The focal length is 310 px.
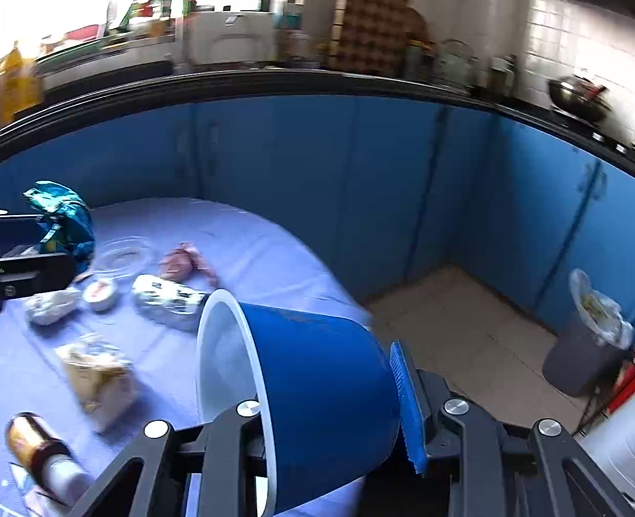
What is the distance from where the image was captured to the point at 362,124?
0.719 m

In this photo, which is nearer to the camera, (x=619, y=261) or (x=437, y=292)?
(x=619, y=261)

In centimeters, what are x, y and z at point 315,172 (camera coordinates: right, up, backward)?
(-0.7, 20.1, -72.1)

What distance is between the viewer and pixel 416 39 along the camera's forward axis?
1181 millimetres

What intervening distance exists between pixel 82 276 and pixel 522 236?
4.332 feet

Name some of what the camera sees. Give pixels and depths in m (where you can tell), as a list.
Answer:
- crumpled bag [97, 376]: 0.169 m
- brown bottle [41, 448]
- blue paper cup [331, 407]: 0.078 m
- pink wrapper [183, 261]: 0.314 m
- plastic liner [618, 333]: 0.615 m
- silver packet [168, 303]: 0.257 m

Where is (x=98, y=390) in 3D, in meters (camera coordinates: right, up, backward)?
(-0.159, -0.089, -0.167)

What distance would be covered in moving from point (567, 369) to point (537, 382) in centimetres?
12.3

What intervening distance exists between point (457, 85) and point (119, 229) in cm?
137.5

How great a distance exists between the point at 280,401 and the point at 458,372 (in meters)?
1.025

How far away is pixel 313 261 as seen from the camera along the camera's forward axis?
34.7 cm

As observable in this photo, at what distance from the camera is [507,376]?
34.68 inches

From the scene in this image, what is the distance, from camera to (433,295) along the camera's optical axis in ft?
4.023

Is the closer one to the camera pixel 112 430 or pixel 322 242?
pixel 112 430

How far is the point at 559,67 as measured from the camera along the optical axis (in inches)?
39.33

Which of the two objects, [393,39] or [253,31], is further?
[393,39]

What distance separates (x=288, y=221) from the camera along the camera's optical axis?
752mm

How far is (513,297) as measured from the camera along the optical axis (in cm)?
114.4
